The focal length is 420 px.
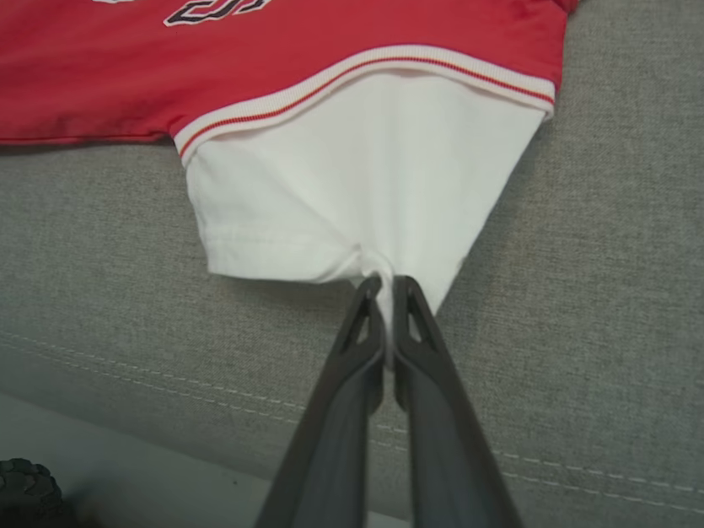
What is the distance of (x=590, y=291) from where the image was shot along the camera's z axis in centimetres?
13.0

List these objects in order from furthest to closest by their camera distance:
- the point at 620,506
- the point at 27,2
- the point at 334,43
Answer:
the point at 27,2, the point at 334,43, the point at 620,506

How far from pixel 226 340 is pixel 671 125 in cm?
18.1

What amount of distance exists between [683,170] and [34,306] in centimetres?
27.1

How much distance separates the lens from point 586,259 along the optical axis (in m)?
0.133

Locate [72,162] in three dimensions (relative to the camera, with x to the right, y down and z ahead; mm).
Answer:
(-138, -50, 208)

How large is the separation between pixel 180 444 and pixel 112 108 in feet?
0.495

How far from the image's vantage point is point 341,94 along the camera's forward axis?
150mm

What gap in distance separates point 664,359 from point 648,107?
9.0 cm

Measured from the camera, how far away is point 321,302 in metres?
0.153

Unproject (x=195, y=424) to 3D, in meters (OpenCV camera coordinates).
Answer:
(-0.060, 0.062, 0.163)

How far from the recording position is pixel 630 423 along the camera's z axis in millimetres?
119

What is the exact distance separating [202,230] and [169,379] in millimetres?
62

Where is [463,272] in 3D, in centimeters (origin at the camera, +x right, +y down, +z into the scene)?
(3.9, 0.3, 14.3)

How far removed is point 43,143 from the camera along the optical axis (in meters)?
0.215

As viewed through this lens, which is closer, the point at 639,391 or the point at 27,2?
the point at 639,391

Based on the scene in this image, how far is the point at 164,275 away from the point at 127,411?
58mm

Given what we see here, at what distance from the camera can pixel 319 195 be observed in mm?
138

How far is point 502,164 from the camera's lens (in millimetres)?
132

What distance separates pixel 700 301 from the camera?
0.397ft

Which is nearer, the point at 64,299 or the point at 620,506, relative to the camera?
the point at 620,506

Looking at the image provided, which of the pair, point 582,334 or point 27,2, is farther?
point 27,2

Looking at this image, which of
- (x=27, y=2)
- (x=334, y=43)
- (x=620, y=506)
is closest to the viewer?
(x=620, y=506)
